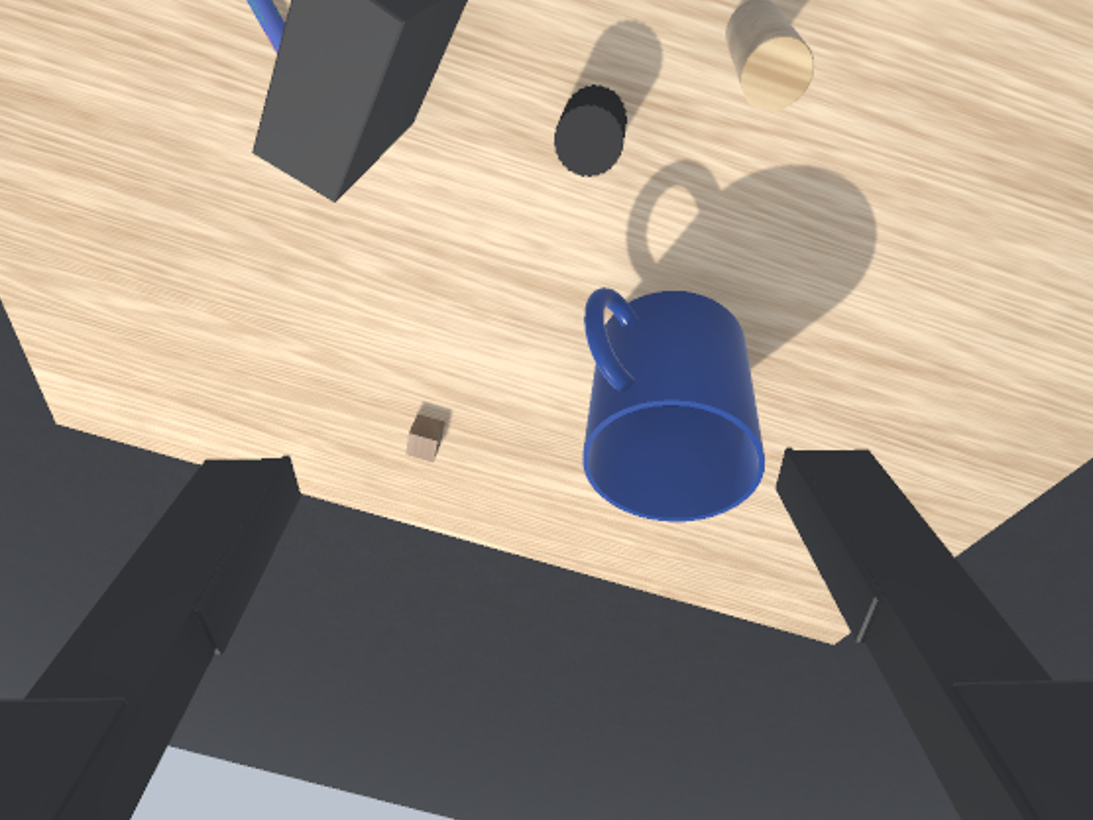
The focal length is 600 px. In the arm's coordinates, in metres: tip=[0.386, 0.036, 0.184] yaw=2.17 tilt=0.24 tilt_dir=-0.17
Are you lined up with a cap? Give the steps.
Cap: at (590, 130)
Where the gripper would land: (610, 128)
Gap right in the picture ≈ -0.009 m
Gap up in the picture ≈ -0.001 m
Picture right, in the arm's axes = (cos(yaw), sin(yaw)) = (cos(2.17), sin(2.17)) = (-0.564, 0.826)
Picture up, in the arm's axes = (-sin(yaw), cos(yaw)) = (-0.826, -0.564)
Move = gap right × picture right + gap up × picture up = -0.009 × (-0.564, 0.826) + (-0.001) × (-0.826, -0.564) = (0.006, -0.007) m
Goal = tip + move = (0.386, 0.036) + (0.006, -0.007) = (0.392, 0.029) m
Distance to move = √(0.006² + (-0.007)²) = 0.009 m
Lined up (within 0.02 m)? 0.009 < 0.02, so yes
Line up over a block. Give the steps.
Block: at (425, 437)
Where the gripper would land: (610, 128)
Gap right in the picture ≈ -0.120 m
Gap up in the picture ≈ -0.221 m
Picture right, in the arm's axes = (cos(yaw), sin(yaw)) = (cos(2.17), sin(2.17)) = (-0.564, 0.826)
Picture up, in the arm's axes = (-sin(yaw), cos(yaw)) = (-0.826, -0.564)
Move = gap right × picture right + gap up × picture up = -0.120 × (-0.564, 0.826) + (-0.221) × (-0.826, -0.564) = (0.250, 0.026) m
Goal = tip + move = (0.386, 0.036) + (0.250, 0.026) = (0.636, 0.062) m
Distance to move = √(0.250² + 0.026²) = 0.251 m
Already lined up (within 0.02 m)? 0.251 ≥ 0.02, so no
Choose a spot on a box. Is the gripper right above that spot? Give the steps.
Box: at (358, 54)
Where the gripper would land: (610, 128)
Gap right in the picture ≈ -0.080 m
Gap up in the picture ≈ 0.040 m
Picture right, in the arm's axes = (cos(yaw), sin(yaw)) = (cos(2.17), sin(2.17)) = (-0.564, 0.826)
Picture up, in the arm's axes = (-sin(yaw), cos(yaw)) = (-0.826, -0.564)
Move = gap right × picture right + gap up × picture up = -0.080 × (-0.564, 0.826) + 0.040 × (-0.826, -0.564) = (0.012, -0.089) m
Goal = tip + move = (0.386, 0.036) + (0.012, -0.089) = (0.398, -0.053) m
Distance to move = √(0.012² + (-0.089)²) = 0.090 m
Lined up (within 0.02 m)? 0.090 ≥ 0.02, so no
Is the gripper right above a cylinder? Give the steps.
Cylinder: at (767, 56)
Where the gripper would land: (610, 128)
Gap right in the picture ≈ 0.051 m
Gap up in the picture ≈ 0.038 m
Picture right, in the arm's axes = (cos(yaw), sin(yaw)) = (cos(2.17), sin(2.17)) = (-0.564, 0.826)
Picture up, in the arm's axes = (-sin(yaw), cos(yaw)) = (-0.826, -0.564)
Move = gap right × picture right + gap up × picture up = 0.051 × (-0.564, 0.826) + 0.038 × (-0.826, -0.564) = (-0.060, 0.021) m
Goal = tip + move = (0.386, 0.036) + (-0.060, 0.021) = (0.326, 0.057) m
Distance to move = √((-0.060)² + 0.021²) = 0.064 m
Lined up (within 0.02 m)? 0.064 ≥ 0.02, so no
